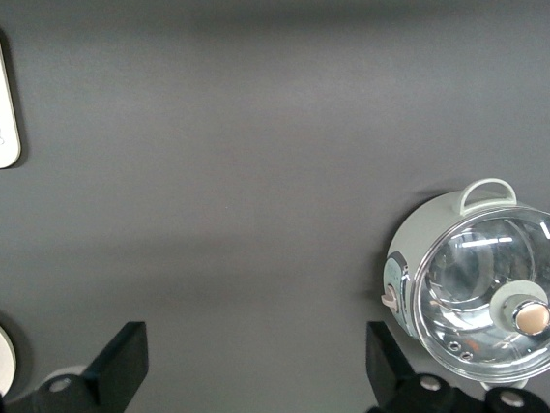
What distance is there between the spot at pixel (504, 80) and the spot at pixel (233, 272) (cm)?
51.8
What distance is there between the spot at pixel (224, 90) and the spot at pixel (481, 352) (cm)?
51.7
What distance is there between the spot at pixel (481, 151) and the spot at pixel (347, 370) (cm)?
43.4
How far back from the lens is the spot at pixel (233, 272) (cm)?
62.6
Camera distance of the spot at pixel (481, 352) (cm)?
49.8
